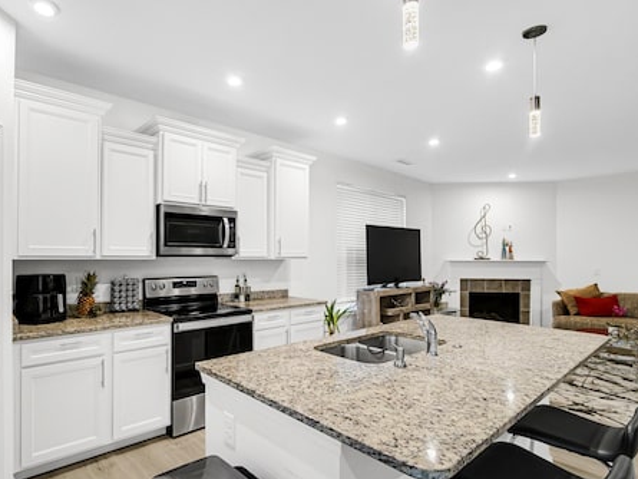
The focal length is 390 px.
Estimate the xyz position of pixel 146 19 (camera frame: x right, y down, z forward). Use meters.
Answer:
(-0.97, -1.23, 2.05)

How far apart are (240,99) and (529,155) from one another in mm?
4030

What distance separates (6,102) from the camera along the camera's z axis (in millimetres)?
1900

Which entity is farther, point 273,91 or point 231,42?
point 273,91

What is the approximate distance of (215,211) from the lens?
10.9ft

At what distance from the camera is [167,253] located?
117 inches

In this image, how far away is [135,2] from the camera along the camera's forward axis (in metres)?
1.90

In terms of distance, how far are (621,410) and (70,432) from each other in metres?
4.51

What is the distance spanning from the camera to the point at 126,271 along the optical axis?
3020 mm

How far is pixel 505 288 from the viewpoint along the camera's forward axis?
23.7ft

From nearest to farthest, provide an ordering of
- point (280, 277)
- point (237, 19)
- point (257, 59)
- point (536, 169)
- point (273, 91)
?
point (237, 19)
point (257, 59)
point (273, 91)
point (280, 277)
point (536, 169)

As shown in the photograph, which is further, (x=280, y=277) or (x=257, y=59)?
(x=280, y=277)

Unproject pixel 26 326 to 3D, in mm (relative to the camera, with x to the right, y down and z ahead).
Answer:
(-1841, 547, 2225)

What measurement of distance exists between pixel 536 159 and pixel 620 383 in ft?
9.32

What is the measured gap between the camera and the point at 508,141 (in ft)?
15.7

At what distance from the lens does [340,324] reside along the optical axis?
525 cm

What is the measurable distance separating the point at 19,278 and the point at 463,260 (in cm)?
662

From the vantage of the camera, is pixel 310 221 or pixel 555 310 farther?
pixel 555 310

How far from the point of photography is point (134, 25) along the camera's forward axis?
6.86 feet

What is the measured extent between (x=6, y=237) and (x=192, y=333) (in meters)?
1.40

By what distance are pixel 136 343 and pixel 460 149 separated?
170 inches

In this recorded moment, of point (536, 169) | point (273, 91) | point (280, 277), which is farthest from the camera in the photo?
point (536, 169)

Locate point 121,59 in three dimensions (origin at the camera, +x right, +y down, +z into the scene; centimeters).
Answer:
(-134, -122, 246)
